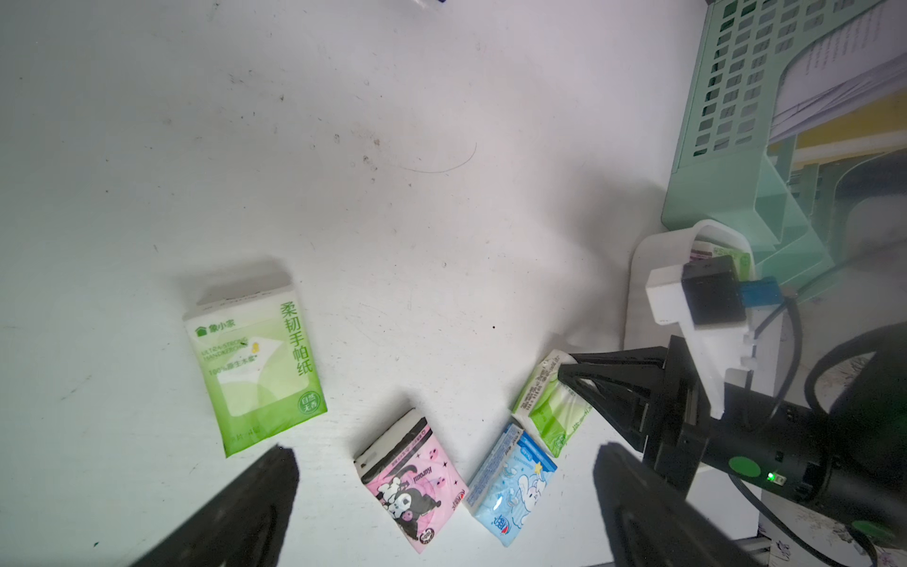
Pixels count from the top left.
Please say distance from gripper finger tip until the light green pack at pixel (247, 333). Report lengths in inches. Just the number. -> 5.1
